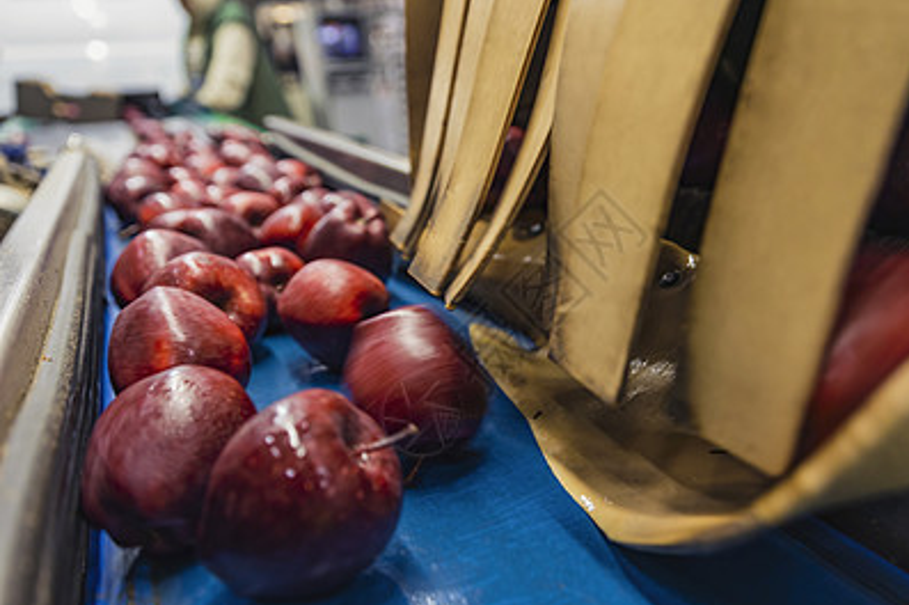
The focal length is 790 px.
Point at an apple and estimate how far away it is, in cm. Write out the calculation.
Location: (301, 498)
Edge pixels: (227, 585), (369, 418)
Size in the image = sqrt((369 - 227)^2 + (585 - 418)^2) = 219 px
Physical size ≈ 7.8 cm
Distance = focal length * physical size / size in the image = 790 * 7.8 / 219 = 28.1 cm
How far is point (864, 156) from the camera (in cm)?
22.6
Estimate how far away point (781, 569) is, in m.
0.319
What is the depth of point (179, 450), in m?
0.307
